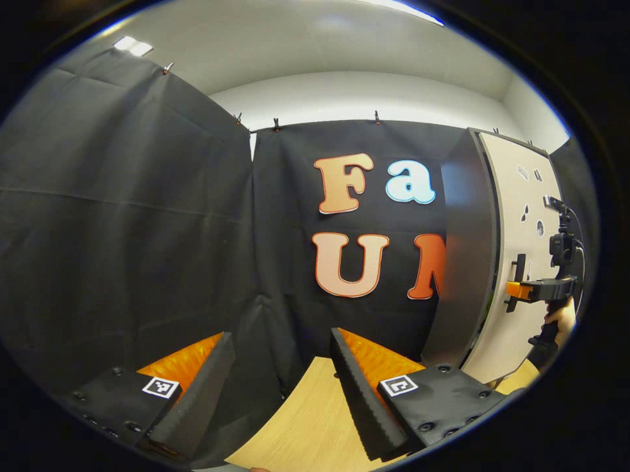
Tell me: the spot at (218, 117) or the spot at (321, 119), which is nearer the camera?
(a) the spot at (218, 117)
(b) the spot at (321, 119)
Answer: a
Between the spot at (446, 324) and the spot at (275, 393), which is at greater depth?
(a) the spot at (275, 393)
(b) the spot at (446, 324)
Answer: a
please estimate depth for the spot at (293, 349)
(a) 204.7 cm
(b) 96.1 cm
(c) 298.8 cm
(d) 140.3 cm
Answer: b
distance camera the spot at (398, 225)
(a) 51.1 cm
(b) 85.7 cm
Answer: b
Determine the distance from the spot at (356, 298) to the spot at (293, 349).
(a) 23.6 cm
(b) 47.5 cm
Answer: b
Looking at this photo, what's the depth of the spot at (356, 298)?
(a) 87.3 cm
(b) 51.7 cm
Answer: a
